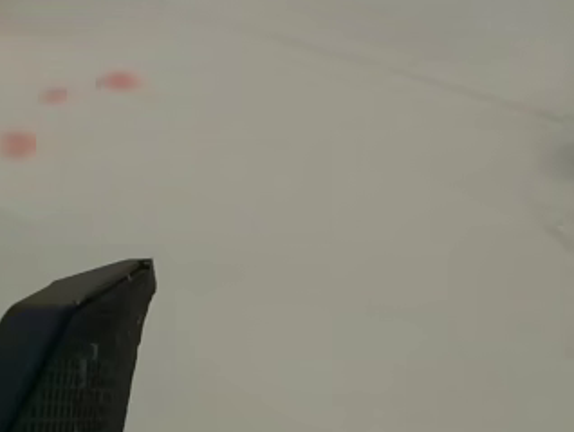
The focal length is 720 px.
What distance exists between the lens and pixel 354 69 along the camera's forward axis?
0.334 metres

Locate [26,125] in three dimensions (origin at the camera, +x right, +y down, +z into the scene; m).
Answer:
(-0.111, -0.038, 0.308)

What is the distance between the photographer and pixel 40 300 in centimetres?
8.2

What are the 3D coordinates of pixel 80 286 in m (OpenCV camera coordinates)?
(-0.025, 0.009, 0.089)

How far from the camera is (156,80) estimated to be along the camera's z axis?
1.079 ft

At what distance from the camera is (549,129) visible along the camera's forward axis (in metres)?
0.300

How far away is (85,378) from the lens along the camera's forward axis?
0.256 feet

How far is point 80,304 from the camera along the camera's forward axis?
0.079 meters

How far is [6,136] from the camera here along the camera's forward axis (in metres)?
0.303

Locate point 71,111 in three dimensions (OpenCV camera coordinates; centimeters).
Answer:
(-9.4, -4.5, 31.4)

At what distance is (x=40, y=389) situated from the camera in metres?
0.067

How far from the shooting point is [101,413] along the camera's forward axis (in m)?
0.082
